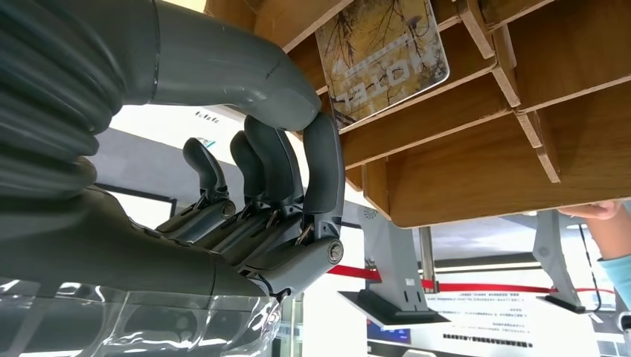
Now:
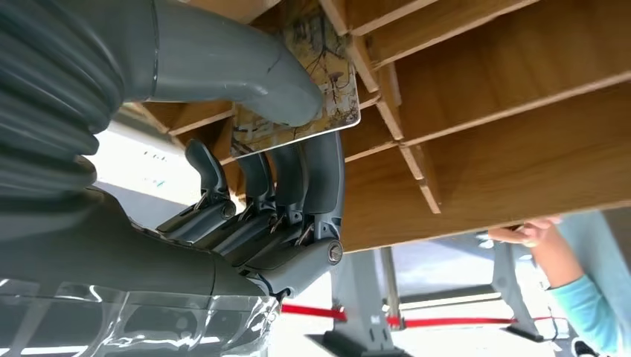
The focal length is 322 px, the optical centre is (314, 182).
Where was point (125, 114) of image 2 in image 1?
hidden
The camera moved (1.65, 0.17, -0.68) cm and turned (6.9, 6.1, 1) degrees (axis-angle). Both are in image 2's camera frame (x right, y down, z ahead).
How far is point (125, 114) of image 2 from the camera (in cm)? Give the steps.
Match in image 1: hidden, so can't triangulate
Depth by eye ≈ 27.0 cm
